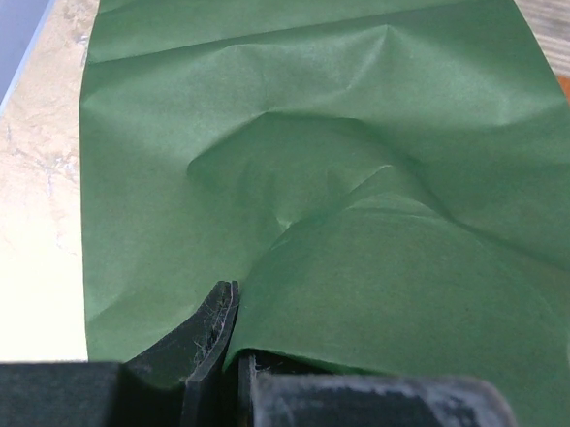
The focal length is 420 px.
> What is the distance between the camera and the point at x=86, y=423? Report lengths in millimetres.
31 millimetres
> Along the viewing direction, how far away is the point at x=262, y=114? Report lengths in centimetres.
34.8 centimetres
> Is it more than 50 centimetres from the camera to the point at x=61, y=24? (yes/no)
no
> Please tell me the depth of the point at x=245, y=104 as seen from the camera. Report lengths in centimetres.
35.0 centimetres
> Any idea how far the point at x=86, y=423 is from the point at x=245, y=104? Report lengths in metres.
0.337 metres
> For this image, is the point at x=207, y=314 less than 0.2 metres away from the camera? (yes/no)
yes
